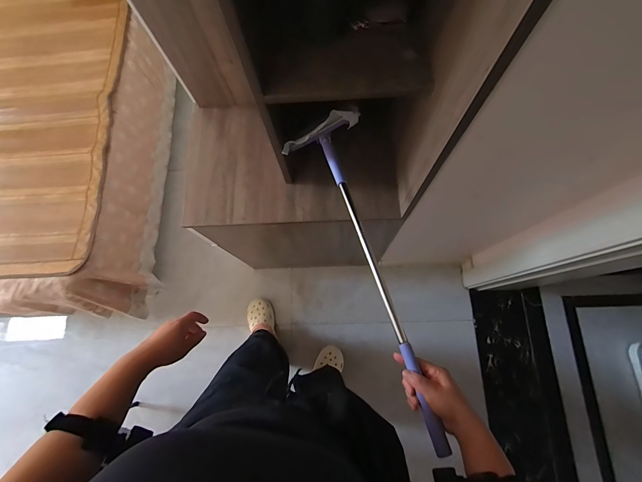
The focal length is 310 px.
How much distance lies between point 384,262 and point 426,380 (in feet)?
2.991

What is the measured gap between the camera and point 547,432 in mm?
1242

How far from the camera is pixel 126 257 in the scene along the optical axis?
1182 millimetres

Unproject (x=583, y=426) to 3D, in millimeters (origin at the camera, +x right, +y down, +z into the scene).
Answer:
(1070, 758, 1252)

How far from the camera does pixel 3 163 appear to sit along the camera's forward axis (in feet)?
3.655

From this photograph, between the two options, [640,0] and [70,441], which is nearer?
[70,441]

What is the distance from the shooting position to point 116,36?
1.302 meters

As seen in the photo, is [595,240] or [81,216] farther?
[81,216]

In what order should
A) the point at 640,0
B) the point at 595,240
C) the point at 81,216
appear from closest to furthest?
the point at 640,0 → the point at 595,240 → the point at 81,216

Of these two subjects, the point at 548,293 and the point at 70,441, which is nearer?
the point at 70,441

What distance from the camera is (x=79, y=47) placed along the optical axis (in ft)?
4.269

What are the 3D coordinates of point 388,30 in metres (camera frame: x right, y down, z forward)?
(0.119, -0.369, 0.537)

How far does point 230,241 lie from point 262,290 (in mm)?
417

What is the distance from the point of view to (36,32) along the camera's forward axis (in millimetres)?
1328

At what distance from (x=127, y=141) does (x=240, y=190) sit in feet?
2.349

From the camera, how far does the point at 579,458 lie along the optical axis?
4.013 ft

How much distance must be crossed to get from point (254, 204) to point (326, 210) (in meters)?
0.200

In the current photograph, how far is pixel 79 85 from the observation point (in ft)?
4.137

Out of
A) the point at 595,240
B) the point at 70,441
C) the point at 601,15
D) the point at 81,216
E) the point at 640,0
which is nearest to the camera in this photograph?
the point at 70,441

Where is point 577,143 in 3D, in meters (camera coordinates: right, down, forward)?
(0.566, -0.214, 0.677)

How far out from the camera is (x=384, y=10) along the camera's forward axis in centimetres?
54.3

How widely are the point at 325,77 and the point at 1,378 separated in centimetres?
198.3

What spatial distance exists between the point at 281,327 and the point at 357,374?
15.70 inches
